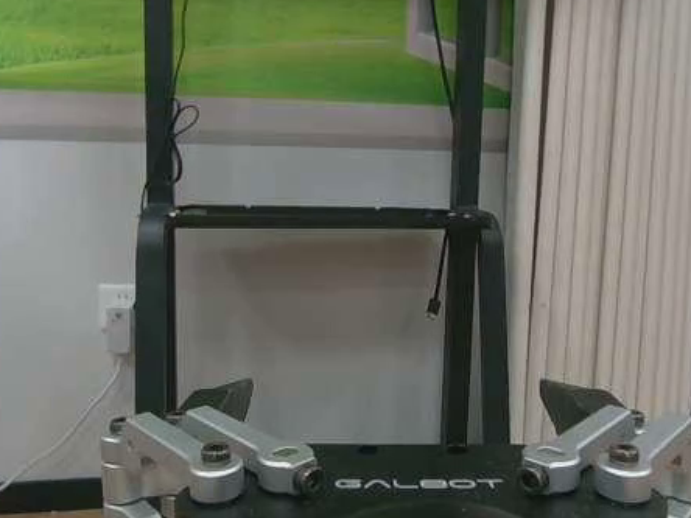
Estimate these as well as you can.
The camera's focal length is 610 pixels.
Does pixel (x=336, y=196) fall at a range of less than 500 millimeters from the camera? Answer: no
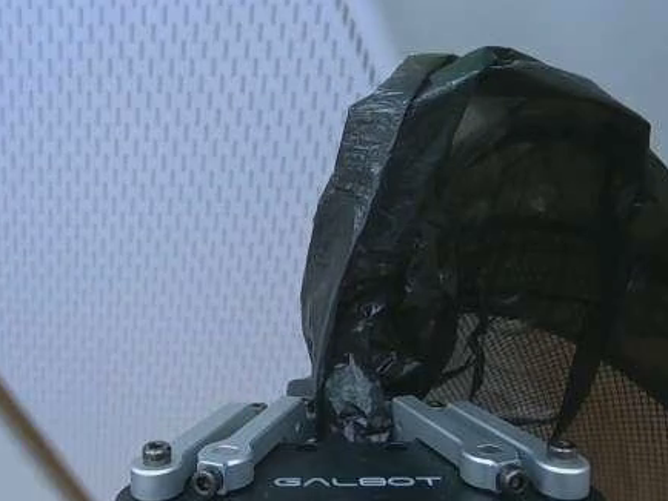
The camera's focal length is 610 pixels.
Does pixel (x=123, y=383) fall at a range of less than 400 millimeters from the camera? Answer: no
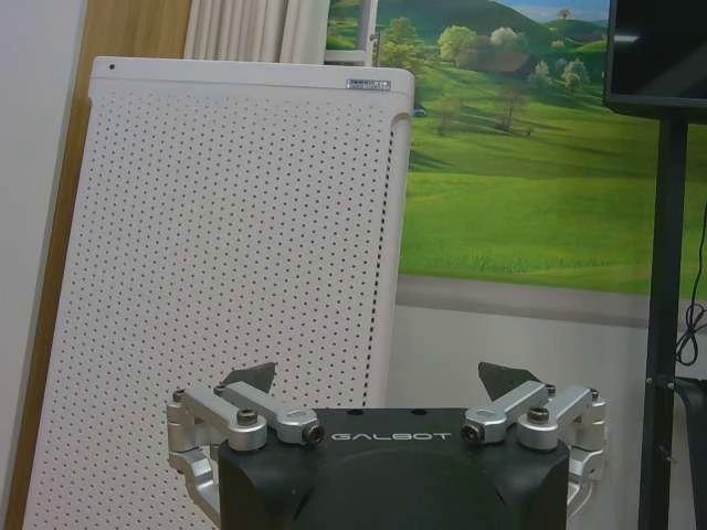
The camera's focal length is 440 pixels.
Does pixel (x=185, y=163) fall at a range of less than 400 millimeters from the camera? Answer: no
